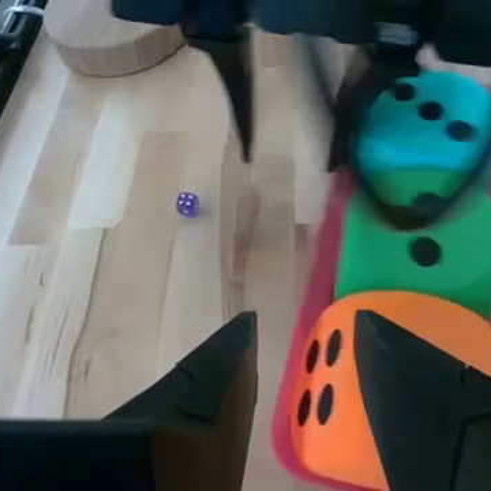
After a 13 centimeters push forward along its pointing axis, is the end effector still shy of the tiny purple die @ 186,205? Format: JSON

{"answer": true}

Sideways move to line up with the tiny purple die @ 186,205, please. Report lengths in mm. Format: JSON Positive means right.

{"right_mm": -71}

